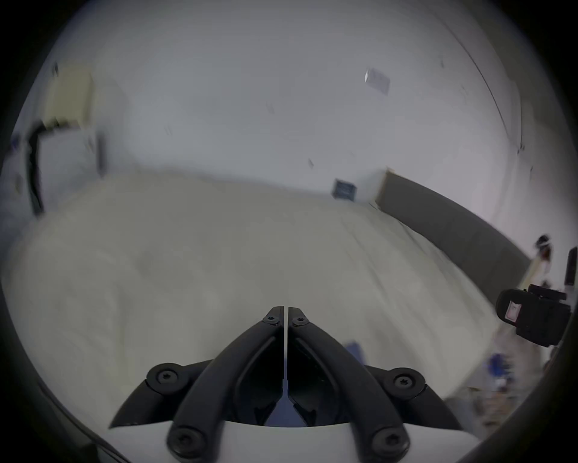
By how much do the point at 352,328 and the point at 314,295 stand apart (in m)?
0.111

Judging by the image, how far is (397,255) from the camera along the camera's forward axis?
614mm

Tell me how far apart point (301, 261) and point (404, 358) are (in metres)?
0.351

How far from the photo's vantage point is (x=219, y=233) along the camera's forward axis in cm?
46.5

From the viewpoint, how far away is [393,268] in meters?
0.518

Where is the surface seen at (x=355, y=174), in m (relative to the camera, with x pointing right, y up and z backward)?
(0.494, 0.430, -1.179)

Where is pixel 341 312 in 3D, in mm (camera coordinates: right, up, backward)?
(112, -171, -330)

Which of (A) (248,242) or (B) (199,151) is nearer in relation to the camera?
(A) (248,242)

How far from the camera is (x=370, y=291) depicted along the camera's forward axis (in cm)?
40.4

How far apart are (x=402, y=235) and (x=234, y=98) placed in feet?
4.148

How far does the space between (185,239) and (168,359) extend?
1.003 feet

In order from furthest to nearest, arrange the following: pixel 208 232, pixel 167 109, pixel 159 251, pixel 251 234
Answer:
1. pixel 167 109
2. pixel 251 234
3. pixel 208 232
4. pixel 159 251

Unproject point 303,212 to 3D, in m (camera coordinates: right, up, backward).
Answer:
(0.063, 0.088, -0.766)

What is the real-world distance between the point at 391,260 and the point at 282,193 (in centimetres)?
68.0

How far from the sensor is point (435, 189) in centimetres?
137.3

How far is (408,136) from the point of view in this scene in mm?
1066

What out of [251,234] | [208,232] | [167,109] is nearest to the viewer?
[208,232]

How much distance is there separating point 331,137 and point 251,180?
1.998 feet

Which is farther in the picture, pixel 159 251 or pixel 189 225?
pixel 189 225

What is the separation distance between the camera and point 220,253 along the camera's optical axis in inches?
15.54

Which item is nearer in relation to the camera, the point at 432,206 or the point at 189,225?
the point at 189,225

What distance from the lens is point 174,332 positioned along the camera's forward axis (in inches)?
7.97

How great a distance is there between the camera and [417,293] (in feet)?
1.399
